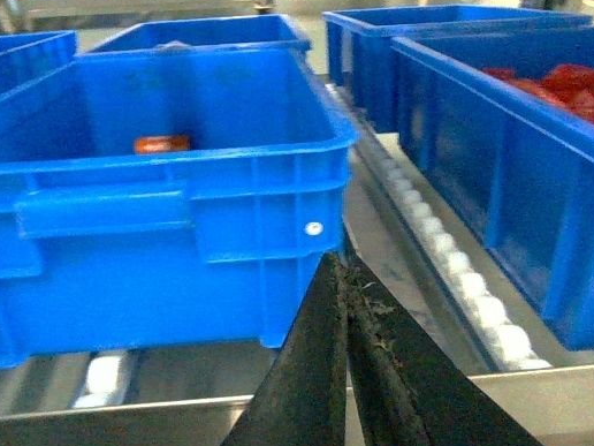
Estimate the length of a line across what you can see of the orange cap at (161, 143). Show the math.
Physical size ≈ 8.2 cm
Opposite edges: (134, 146), (190, 141)
Apparent size = √((190 − 134)² + (146 − 141)²) = 56 px
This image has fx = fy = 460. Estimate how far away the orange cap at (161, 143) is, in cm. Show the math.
Depth = focal length × physical size / apparent size = 460 × 8.2 / 56 = 67.4 cm
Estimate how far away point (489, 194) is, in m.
0.447
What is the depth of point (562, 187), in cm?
32.7
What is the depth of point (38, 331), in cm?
33.1
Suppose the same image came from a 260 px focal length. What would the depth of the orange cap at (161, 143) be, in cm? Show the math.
Depth = focal length × physical size / apparent size = 260 × 8.2 / 56 = 38.1 cm
